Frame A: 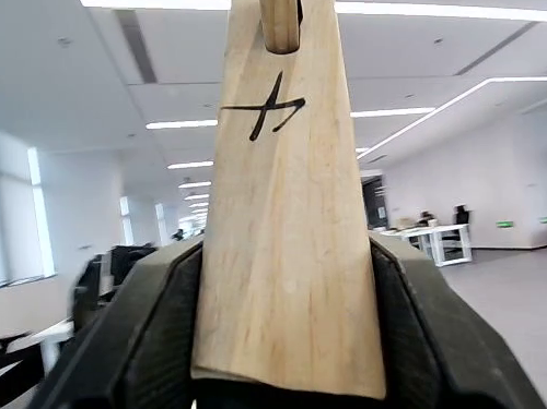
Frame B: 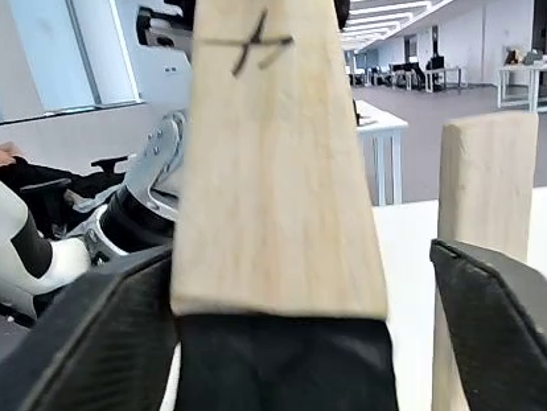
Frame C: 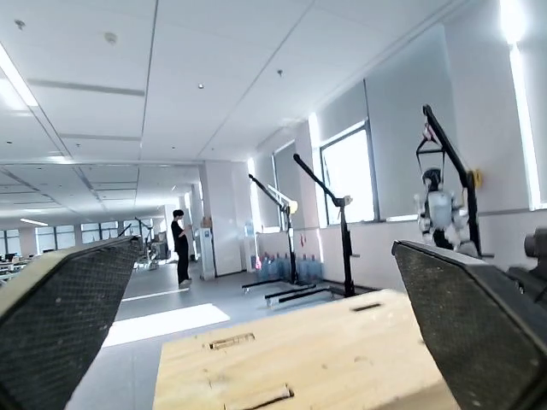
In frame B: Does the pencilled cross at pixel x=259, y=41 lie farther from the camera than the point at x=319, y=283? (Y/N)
Y
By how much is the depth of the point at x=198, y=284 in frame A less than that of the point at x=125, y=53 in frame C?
2192 millimetres
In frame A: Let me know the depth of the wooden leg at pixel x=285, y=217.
80 millimetres
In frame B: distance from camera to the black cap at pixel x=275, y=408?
75 millimetres
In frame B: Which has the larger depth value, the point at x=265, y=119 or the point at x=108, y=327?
the point at x=265, y=119
